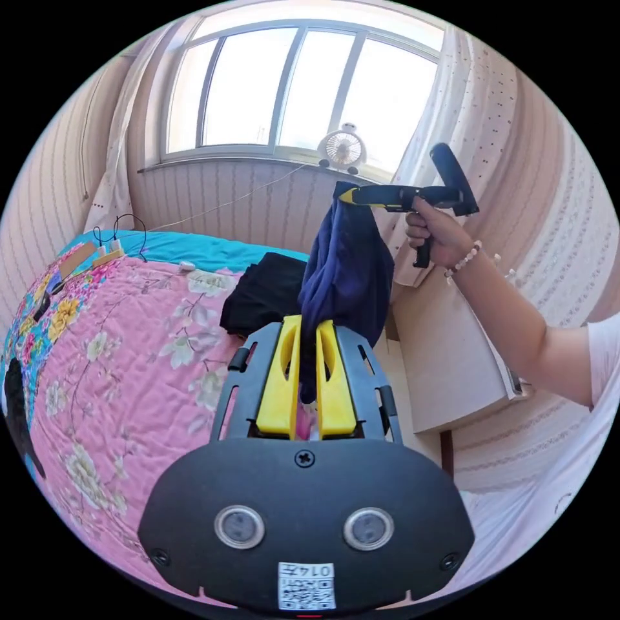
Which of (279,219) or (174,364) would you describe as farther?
(279,219)

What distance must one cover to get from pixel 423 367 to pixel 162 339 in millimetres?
1357

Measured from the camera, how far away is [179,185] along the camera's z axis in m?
0.990

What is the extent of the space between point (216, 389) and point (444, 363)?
1.112m

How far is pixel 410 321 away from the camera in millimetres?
1312

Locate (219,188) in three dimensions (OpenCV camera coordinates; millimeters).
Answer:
(-677, -940, 1039)

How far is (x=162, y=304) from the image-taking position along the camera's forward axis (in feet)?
1.509

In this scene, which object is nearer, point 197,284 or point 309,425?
point 309,425

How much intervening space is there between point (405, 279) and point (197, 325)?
4.210ft

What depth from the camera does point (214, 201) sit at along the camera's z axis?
111.1 centimetres

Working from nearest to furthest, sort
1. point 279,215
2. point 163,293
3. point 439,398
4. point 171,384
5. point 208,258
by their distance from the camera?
point 171,384
point 163,293
point 208,258
point 439,398
point 279,215

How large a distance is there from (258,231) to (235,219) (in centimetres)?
20.8

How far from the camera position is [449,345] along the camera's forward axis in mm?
861

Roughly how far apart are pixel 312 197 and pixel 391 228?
1.842 feet

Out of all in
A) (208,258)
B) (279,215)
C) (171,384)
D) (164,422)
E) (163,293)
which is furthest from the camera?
(279,215)

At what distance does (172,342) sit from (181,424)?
216mm

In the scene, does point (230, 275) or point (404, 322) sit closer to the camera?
point (230, 275)

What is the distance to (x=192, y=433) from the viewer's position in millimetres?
277

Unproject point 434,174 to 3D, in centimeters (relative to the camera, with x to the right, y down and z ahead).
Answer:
(68.8, -79.5, 68.4)

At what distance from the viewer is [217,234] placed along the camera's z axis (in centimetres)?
131.3

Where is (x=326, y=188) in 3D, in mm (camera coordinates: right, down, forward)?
(95, -828, 1006)

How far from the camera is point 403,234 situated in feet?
3.251

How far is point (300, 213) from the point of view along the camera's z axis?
3.782 ft
